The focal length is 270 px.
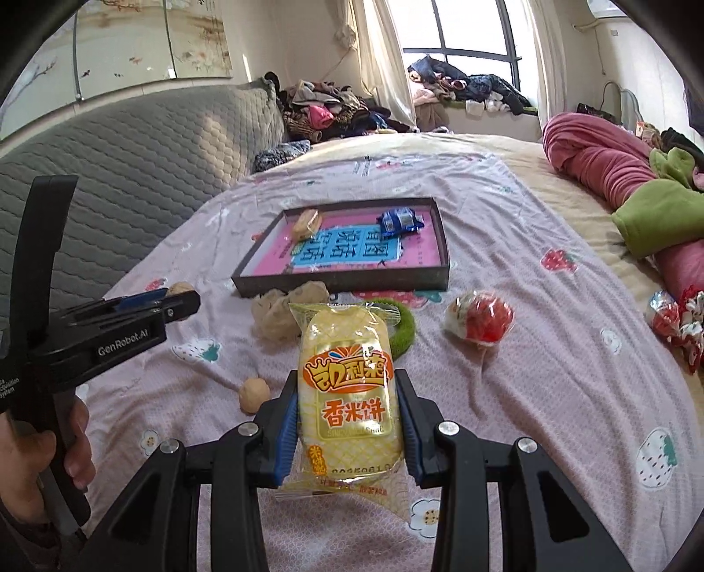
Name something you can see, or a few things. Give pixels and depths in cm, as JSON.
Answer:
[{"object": "yellow rice cracker packet", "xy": [350, 396], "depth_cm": 9.9}]

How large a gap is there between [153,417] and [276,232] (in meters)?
0.390

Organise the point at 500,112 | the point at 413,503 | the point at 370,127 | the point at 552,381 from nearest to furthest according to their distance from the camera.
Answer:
the point at 413,503, the point at 552,381, the point at 370,127, the point at 500,112

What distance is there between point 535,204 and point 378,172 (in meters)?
0.433

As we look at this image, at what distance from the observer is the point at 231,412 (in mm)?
230

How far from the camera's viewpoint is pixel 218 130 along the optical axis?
0.933 m

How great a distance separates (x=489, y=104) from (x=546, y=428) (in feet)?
9.791

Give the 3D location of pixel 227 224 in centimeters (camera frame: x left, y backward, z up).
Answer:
(30.6, -60.8, 20.9)

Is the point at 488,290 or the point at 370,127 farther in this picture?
the point at 370,127

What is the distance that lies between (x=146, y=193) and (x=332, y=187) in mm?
614

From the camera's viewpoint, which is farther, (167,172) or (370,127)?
(370,127)

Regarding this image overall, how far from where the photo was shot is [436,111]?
2.022 m

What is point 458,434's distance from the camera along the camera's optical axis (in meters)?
0.070

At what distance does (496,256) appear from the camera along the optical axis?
33.8 cm

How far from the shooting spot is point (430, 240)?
0.398 m

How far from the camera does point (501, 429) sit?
0.172 metres

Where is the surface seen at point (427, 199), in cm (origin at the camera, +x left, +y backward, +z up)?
(-14.5, -46.2, 20.1)

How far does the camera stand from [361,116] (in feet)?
5.232
